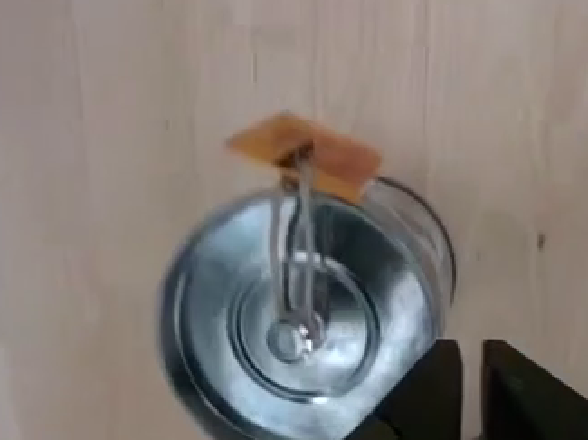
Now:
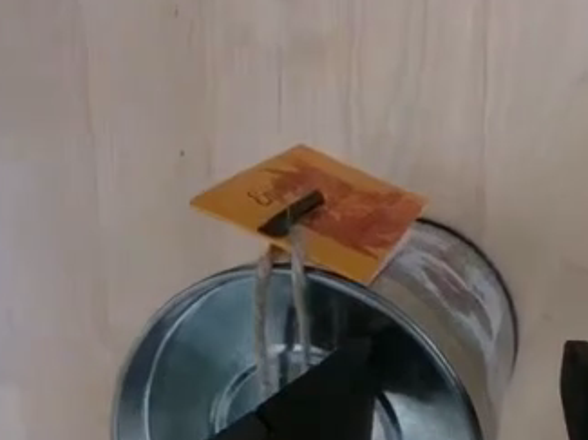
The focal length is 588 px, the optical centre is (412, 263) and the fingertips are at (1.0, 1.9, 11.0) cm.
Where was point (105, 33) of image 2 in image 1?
[97, 20]
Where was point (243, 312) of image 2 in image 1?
[261, 227]
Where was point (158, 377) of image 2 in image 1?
[189, 284]
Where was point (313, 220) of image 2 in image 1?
[309, 159]
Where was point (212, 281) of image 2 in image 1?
[233, 205]
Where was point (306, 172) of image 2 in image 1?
[293, 129]
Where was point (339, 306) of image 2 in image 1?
[334, 220]
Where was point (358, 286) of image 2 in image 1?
[352, 205]
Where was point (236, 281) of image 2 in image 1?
[254, 204]
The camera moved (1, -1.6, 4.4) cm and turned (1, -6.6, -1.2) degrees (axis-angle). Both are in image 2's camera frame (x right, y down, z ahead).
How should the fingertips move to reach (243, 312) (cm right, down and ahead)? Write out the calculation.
Match in image 1: (261, 227)
Lens distortion: small
Without the rotation = (261, 227) rotated by (-1, 6.6, 1.2) degrees = (332, 236)
Disparity in x = 332 - 243 = 89 px
Pixels from centre = 332 - 412 = -80 px
Depth = (focal length × move right - pixels from centre × move ahead) / disparity = (588 × 1 - (-80) × 4.4) / 89 = (588 - (-352)) / 89 = 940 / 89 = 10.6 cm
Right of the camera = (x - centre x) × depth / focal length = (243 - 412) × 10.6 / 588 = -3.0 cm
Down from the camera = (y - centre y) × depth / focal length = (312 - 263) × 10.6 / 588 = 0.9 cm
From the fingertips = (right, down, depth) - fingertips = (-3.0, 0.9, 10.6) - (1.0, 1.9, 11.0) = (-4.0, -1.0, -0.4) cm
Would the fingertips close on that exact spot? maybe
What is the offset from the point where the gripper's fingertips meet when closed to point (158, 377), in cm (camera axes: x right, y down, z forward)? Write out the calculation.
Match in image 1: (189, 284)
Lens distortion: small
Without the rotation = (189, 284) rotated by (-1, 6.6, 1.2) degrees = (263, 290)
Disparity in x = 263 - 158 = 105 px
Pixels from centre = 263 - 412 = -149 px
Depth = (focal length × move right - pixels from centre × move ahead) / disparity = (588 × 1 - (-149) × 4.4) / 105 = (588 - (-655.6)) / 105 = 1243.6 / 105 = 11.8 cm
Right of the camera = (x - centre x) × depth / focal length = (158 - 412) × 11.8 / 588 = -5.1 cm
Down from the camera = (y - centre y) × depth / focal length = (377 - 263) × 11.8 / 588 = 2.3 cm
From the fingertips = (right, down, depth) - fingertips = (-5.1, 2.3, 11.8) - (1.0, 1.9, 11.0) = (-6.1, 0.4, 0.8) cm
Would the fingertips close on that exact spot? no
